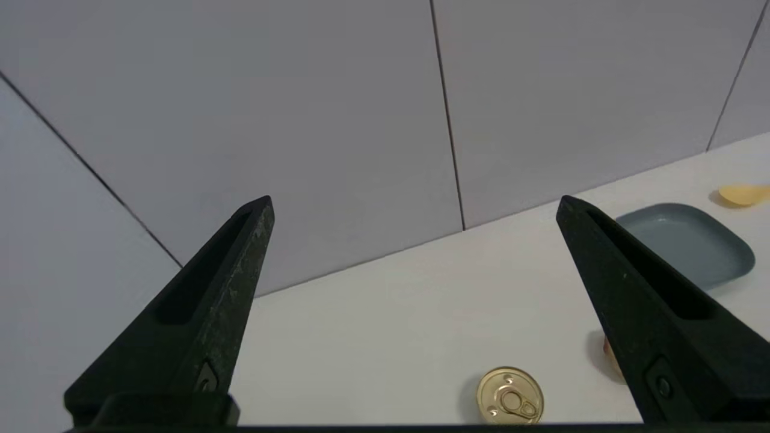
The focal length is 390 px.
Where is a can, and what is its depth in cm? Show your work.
Pixel: (510, 396)
Opposite edges: (476, 395), (542, 395)
Span in pixels = 542 − 476 = 66 px
Actual span ≈ 6.5 cm
Depth = focal length × actual span ÷ span in pixels = 390 × 6.5 ÷ 66 = 38.4 cm
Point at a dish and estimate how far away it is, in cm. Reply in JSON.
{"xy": [686, 240], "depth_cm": 50.0}
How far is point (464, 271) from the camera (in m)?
0.564
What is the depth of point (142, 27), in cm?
34.9
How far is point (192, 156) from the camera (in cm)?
43.8
